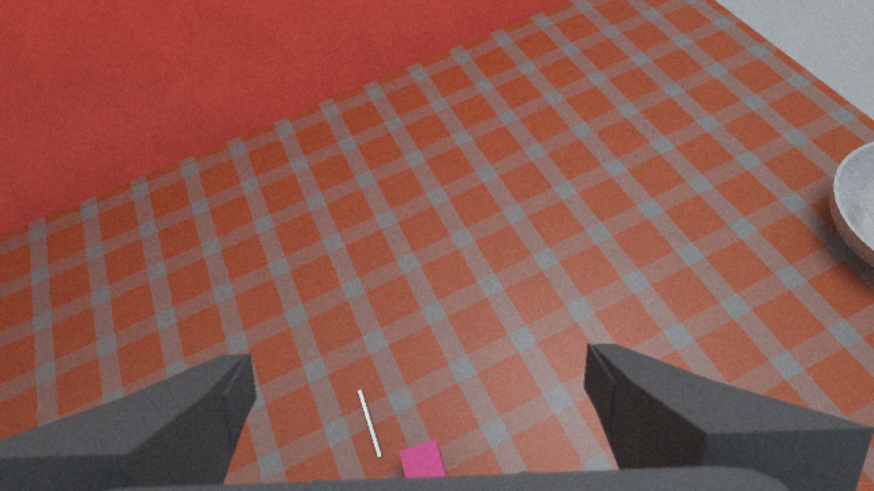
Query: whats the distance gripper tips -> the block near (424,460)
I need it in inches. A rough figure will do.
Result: About 9in.
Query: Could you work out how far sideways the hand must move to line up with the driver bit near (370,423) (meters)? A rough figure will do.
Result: Left: 0.04m.
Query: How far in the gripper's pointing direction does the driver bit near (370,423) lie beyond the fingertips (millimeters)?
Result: About 199mm.
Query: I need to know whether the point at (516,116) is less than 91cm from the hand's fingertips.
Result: Yes.
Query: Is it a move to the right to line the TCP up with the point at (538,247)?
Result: Yes.
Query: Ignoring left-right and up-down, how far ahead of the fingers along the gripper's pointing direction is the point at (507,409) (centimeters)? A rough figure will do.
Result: About 20cm.
